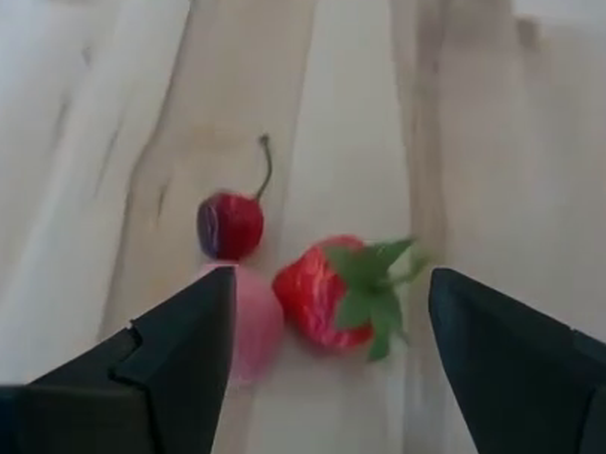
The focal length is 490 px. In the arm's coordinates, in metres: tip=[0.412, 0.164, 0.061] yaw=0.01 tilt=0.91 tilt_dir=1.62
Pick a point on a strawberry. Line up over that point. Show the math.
Strawberry: pixel (341, 293)
Where the gripper would land: (333, 323)
Error right in the picture ≈ 0.002 m
Error up in the picture ≈ 0.007 m
Picture right, in the arm's axes = (cos(yaw), sin(yaw)) = (cos(0.01), sin(0.01)) = (1.000, 0.010)
Picture up, in the arm's axes = (-sin(yaw), cos(yaw)) = (-0.010, 1.000)
Move = error right * picture right + error up * picture up = 0.002 * (1.000, 0.010) + 0.007 * (-0.010, 1.000) = (0.002, 0.007) m
New position = tip + move = (0.412, 0.164) + (0.002, 0.007) = (0.414, 0.171) m
Length of the move = sqrt(0.002^2 + 0.007^2) = 0.007 m
Lined up to begin with (within 0.02 m)? 0.007 < 0.02, so yes
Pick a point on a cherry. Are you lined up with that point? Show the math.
Cherry: pixel (232, 223)
Where the gripper would land: (333, 323)
Error right in the picture ≈ -0.030 m
Error up in the picture ≈ 0.033 m
Picture right, in the arm's axes = (cos(yaw), sin(yaw)) = (cos(0.01), sin(0.01)) = (1.000, 0.010)
Picture up, in the arm's axes = (-sin(yaw), cos(yaw)) = (-0.010, 1.000)
Move = error right * picture right + error up * picture up = -0.030 * (1.000, 0.010) + 0.033 * (-0.010, 1.000) = (-0.030, 0.033) m
New position = tip + move = (0.412, 0.164) + (-0.030, 0.033) = (0.382, 0.197) m
Length of the move = sqrt((-0.030)^2 + 0.033^2) = 0.045 m
Lined up (within 0.02 m)? 0.045 >= 0.02, so no
